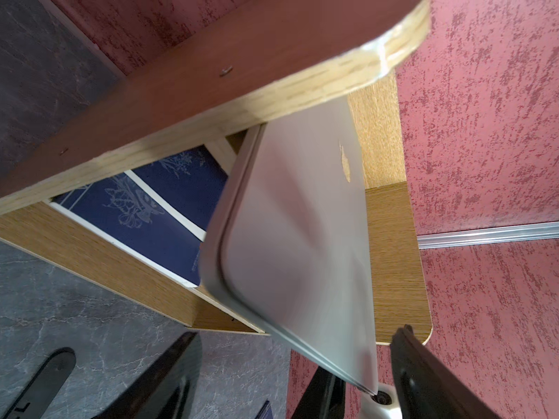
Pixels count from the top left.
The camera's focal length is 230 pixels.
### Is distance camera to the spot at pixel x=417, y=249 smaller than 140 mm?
nope

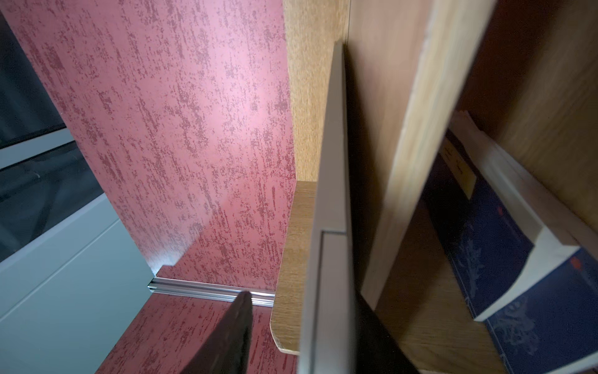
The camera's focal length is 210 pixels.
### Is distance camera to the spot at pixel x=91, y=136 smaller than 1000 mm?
yep

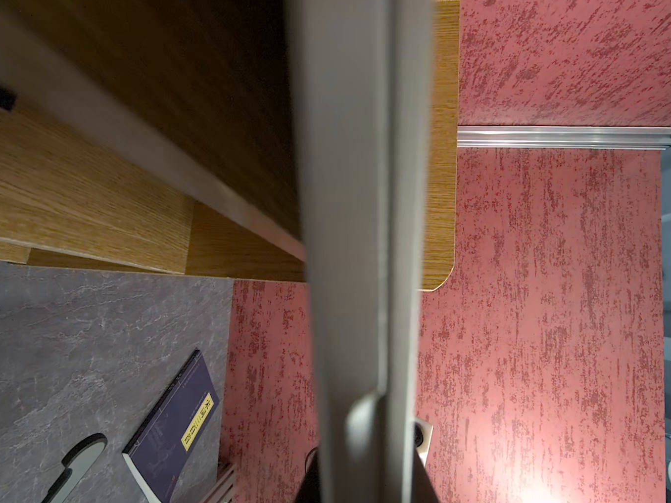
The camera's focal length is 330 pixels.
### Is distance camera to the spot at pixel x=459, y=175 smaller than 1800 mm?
yep

